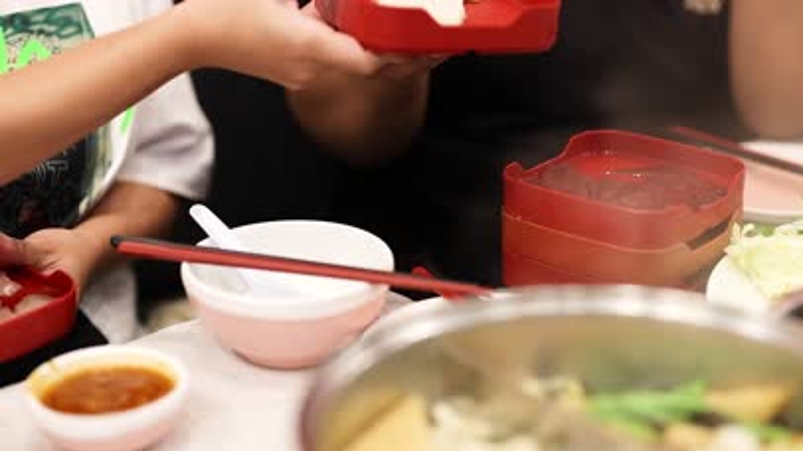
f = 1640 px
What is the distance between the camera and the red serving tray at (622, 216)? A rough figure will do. About 96 centimeters.
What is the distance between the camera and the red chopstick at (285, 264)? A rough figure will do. About 89 centimeters.
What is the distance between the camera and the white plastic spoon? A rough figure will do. About 96 centimeters.
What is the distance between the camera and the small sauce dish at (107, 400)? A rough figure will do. About 85 centimeters.
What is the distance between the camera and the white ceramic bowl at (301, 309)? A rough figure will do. About 89 centimeters.
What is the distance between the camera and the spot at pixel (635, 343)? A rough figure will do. About 73 centimeters.
